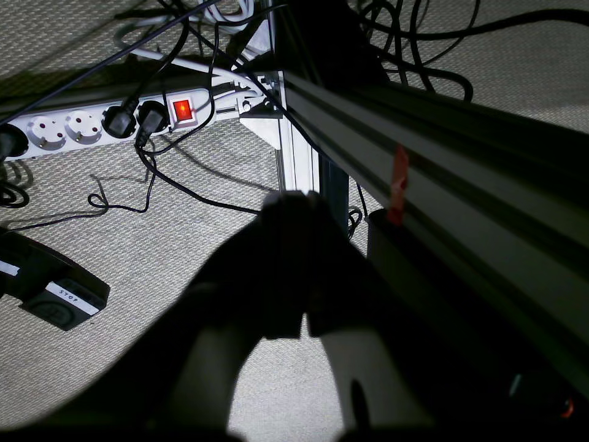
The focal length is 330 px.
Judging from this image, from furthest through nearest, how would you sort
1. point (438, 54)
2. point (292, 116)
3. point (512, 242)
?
point (438, 54) → point (292, 116) → point (512, 242)

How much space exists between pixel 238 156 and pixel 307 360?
0.581m

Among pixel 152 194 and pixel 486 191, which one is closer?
pixel 486 191

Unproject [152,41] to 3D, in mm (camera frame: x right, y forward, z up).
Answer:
(-189, 439, 238)

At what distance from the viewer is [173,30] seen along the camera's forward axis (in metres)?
0.438

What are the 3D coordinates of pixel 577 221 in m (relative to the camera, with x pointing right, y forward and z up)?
(0.100, 0.118, 0.000)

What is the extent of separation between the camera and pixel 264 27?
0.450 metres

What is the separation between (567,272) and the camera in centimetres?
12.2

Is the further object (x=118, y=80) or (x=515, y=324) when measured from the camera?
(x=118, y=80)

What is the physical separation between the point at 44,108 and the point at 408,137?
445 mm

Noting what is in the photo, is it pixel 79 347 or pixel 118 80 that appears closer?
pixel 118 80

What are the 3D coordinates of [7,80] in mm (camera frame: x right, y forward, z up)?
(-382, 434, 188)

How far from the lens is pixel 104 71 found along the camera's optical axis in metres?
0.442

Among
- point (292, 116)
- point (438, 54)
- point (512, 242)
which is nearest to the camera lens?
point (512, 242)

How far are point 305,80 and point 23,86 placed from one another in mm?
386

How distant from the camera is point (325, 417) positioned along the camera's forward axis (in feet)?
3.401

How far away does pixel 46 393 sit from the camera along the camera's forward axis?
2.456 ft

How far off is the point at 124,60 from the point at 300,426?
1065 mm

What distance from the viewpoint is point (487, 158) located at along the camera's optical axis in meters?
0.156

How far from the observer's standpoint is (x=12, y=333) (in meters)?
0.645

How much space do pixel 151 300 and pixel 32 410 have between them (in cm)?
43.8

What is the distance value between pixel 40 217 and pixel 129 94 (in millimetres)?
287

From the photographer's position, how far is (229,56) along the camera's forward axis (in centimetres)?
44.9
